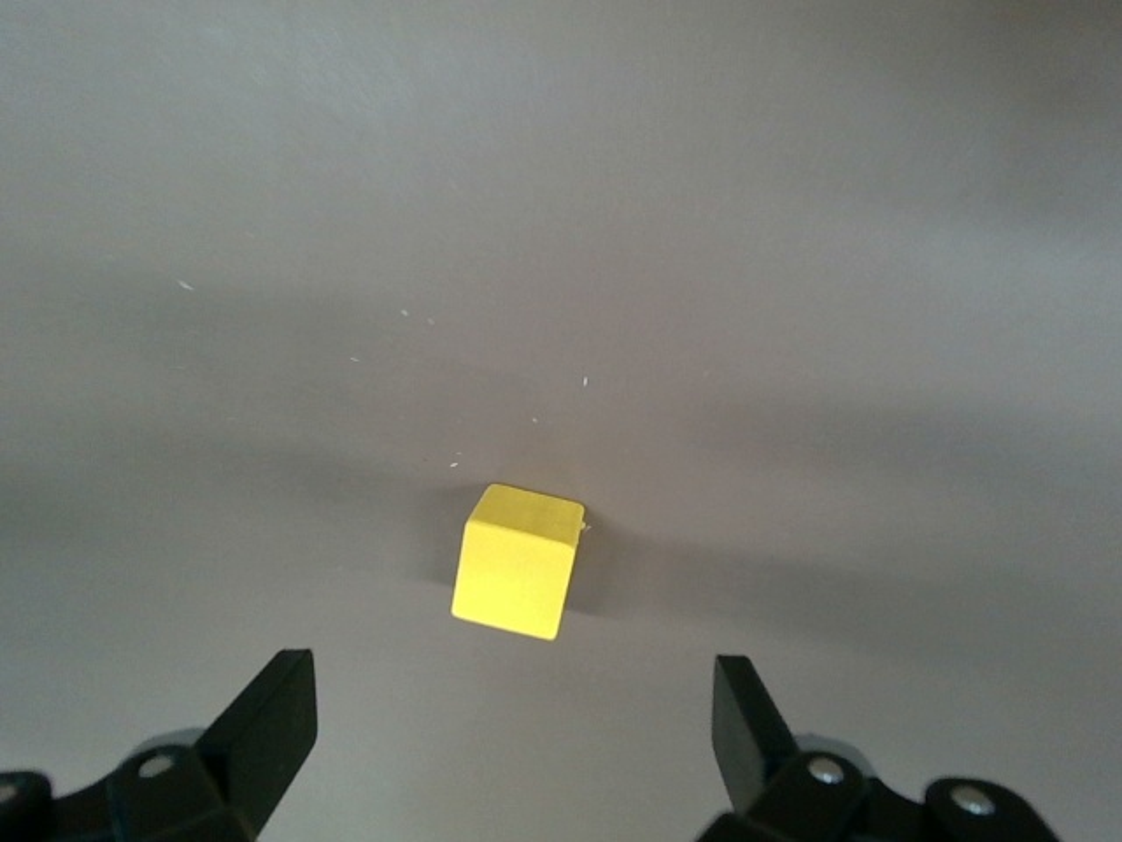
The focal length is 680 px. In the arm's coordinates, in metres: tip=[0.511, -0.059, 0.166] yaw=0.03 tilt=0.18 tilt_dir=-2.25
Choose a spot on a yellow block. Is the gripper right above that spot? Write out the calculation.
Yellow block: pixel (516, 562)
Going straight down, the gripper lands at: (580, 460)
Gap right in the picture ~ -0.024 m
Gap up in the picture ~ -0.032 m
Picture right, in the arm's axes = (cos(yaw), sin(yaw)) = (cos(0.03), sin(0.03)) = (1.000, 0.030)
Picture up, in the arm's axes = (-sin(yaw), cos(yaw)) = (-0.030, 1.000)
Move = gap right * picture right + gap up * picture up = -0.024 * (1.000, 0.030) + (-0.032) * (-0.030, 1.000) = (-0.023, -0.033) m
Goal = tip + move = (0.511, -0.059) + (-0.023, -0.033) = (0.488, -0.092) m
Length of the move = sqrt((-0.023)**2 + (-0.033)**2) = 0.040 m
Lined up (within 0.02 m)? 0.040 >= 0.02, so no
